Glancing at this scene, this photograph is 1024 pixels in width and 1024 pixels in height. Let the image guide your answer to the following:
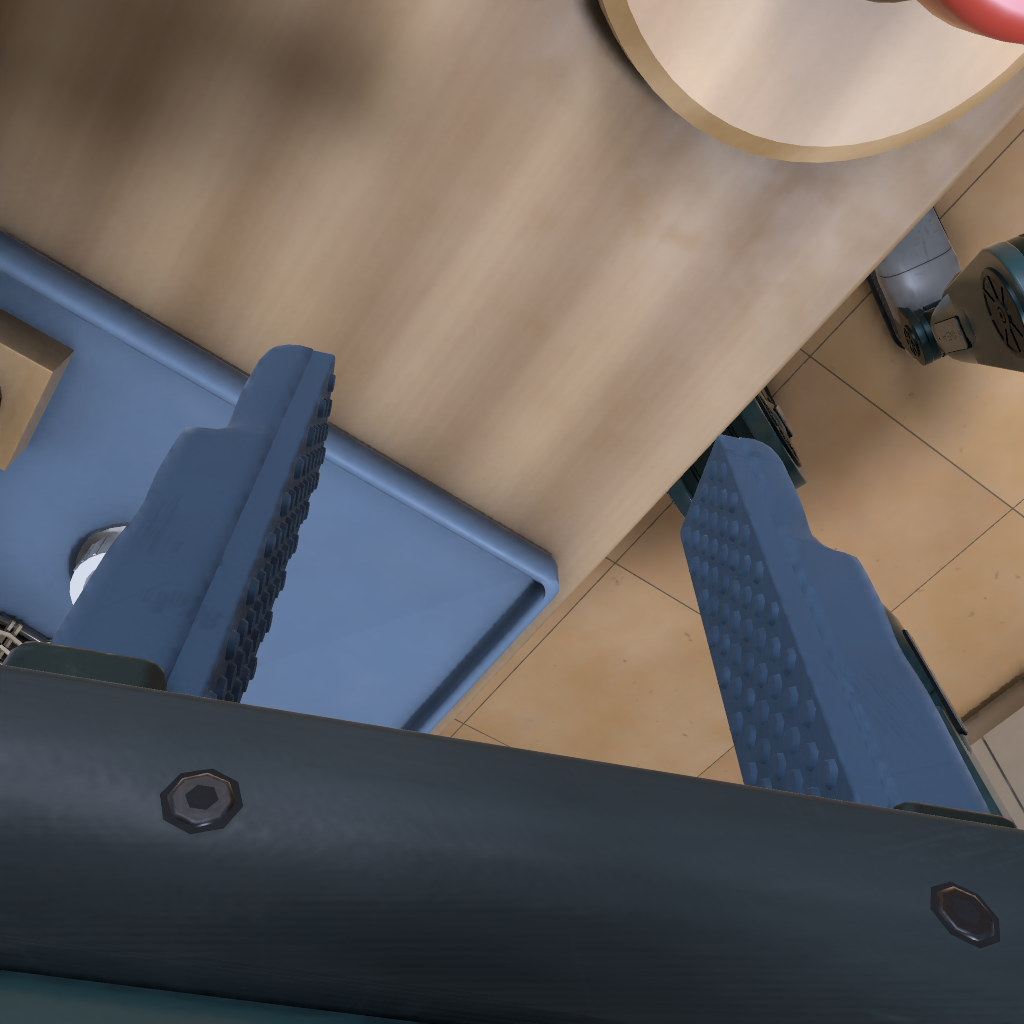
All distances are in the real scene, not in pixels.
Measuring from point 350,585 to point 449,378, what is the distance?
105 millimetres

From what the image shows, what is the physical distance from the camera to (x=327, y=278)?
348 millimetres

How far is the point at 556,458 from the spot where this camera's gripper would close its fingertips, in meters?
0.237

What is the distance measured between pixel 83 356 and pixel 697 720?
136.2cm

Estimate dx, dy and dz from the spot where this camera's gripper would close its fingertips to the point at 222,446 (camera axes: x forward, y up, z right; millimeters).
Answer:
(-39, -2, -35)

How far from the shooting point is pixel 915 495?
1.336 metres

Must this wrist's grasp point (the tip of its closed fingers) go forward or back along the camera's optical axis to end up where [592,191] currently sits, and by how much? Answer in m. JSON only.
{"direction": "forward", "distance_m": 0.179}

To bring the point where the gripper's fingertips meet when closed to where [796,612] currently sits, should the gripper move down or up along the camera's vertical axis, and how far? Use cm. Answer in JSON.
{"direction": "down", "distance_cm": 2.2}

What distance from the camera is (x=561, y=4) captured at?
30.0 cm

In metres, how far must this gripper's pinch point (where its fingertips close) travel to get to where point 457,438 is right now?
0.233

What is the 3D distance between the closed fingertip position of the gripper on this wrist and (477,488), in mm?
244

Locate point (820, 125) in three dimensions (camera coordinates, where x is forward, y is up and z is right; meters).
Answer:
(0.287, 0.117, 0.093)

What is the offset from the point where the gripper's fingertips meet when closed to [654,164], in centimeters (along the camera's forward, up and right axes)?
(17.4, 10.9, 4.8)

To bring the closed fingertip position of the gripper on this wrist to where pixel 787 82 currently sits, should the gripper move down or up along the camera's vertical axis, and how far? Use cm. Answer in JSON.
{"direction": "up", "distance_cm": 11.7}

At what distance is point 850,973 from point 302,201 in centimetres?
32.1

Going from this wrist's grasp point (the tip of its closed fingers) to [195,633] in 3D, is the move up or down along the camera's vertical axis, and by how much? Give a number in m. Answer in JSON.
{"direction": "down", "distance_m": 0.021}

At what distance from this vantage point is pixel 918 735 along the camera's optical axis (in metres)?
0.098

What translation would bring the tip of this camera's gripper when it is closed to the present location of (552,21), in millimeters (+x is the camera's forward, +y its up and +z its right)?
(150, 146, 12)

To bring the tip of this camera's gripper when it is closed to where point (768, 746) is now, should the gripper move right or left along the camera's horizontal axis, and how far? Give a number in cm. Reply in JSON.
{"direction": "right", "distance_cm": 2.9}

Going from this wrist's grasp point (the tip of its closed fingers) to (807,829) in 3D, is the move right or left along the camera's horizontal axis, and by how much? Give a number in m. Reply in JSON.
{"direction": "right", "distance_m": 0.020}
